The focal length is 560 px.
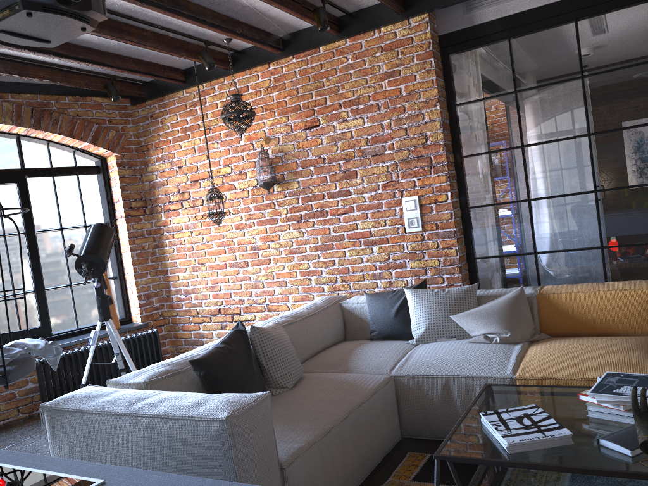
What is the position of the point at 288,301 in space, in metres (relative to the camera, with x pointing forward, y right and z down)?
(4.73, -0.30, 0.46)

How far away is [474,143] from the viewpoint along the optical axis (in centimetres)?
404

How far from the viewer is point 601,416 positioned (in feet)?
6.64

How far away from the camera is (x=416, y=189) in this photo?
4.08m

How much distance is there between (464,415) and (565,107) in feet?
7.97

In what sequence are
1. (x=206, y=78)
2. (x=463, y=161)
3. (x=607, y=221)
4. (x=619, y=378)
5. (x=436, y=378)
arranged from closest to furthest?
(x=619, y=378) < (x=436, y=378) < (x=607, y=221) < (x=463, y=161) < (x=206, y=78)

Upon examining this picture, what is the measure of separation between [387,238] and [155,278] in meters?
2.43

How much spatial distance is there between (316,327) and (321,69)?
200cm

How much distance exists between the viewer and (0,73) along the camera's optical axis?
4.02 meters

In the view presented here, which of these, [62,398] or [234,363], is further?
[234,363]

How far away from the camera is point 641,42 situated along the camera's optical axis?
348cm

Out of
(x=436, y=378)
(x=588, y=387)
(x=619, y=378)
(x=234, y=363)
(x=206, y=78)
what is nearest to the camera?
(x=619, y=378)

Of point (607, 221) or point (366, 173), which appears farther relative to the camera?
point (366, 173)

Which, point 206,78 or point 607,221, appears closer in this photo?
point 607,221

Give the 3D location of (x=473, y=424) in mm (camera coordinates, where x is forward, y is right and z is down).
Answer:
(2126, 565, 675)

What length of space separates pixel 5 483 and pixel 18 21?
1.81 metres

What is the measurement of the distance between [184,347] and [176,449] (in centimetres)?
349

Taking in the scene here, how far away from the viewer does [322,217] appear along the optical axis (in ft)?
14.7

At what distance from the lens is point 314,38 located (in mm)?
4284

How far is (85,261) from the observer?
161 inches

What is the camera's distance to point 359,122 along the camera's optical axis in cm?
423

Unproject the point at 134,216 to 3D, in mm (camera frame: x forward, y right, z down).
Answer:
(5303, -1791, -289)

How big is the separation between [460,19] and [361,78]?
0.80 metres
